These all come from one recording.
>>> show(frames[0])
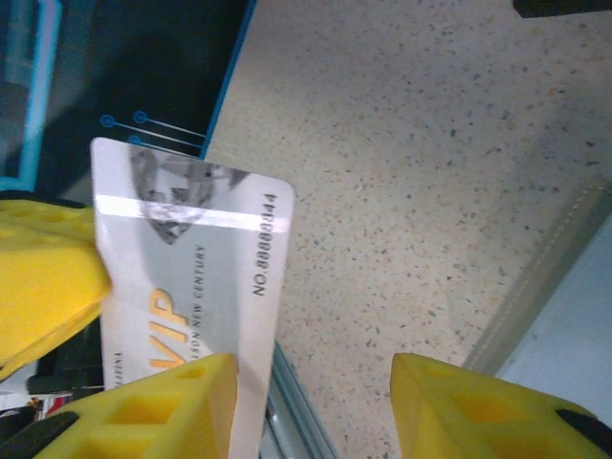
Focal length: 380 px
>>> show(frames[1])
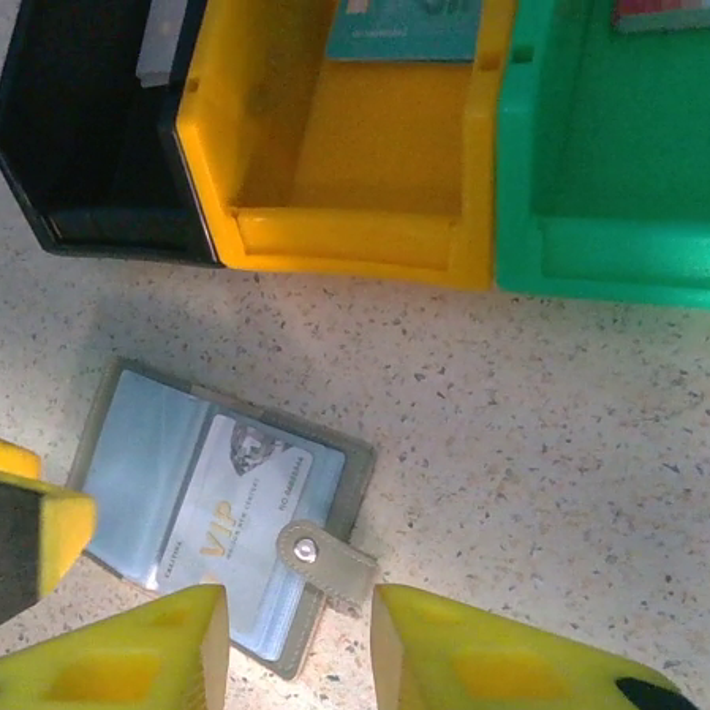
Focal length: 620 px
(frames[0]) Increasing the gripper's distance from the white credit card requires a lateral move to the right.
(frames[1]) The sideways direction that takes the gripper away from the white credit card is right.
